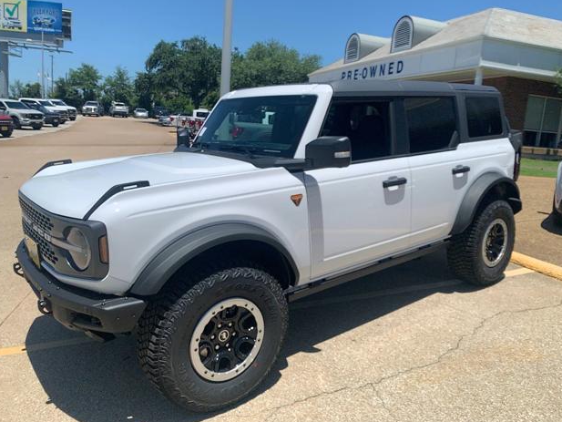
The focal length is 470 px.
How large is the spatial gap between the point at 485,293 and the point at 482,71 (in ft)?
52.6

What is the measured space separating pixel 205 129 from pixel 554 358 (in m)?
3.32

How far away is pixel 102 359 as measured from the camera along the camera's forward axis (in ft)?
11.2

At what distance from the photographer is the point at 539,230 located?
22.6 feet

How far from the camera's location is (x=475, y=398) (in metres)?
2.97

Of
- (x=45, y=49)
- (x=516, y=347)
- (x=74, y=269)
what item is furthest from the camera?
(x=45, y=49)

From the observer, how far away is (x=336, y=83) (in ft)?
11.5

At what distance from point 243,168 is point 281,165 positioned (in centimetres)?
25

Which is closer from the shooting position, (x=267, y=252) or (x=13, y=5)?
(x=267, y=252)

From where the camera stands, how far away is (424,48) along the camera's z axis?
20.3m

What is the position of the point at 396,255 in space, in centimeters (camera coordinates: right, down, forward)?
(97, 37, 398)

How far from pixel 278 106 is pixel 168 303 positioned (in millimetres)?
1791

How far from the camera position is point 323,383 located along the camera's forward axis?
3113mm

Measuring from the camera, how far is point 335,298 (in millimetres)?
4540

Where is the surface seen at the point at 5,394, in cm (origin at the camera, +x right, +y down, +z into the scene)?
(-171, 114, 296)

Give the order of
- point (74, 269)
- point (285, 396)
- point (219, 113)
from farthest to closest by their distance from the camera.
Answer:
point (219, 113)
point (285, 396)
point (74, 269)

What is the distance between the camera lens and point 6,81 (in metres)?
56.6

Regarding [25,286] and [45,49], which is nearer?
[25,286]

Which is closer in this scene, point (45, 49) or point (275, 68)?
point (275, 68)

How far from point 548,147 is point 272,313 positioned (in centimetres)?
2233

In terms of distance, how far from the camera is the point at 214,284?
2650mm

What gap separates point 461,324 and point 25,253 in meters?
3.40

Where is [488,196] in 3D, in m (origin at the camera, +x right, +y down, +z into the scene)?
(2.04, -0.14, 4.66)
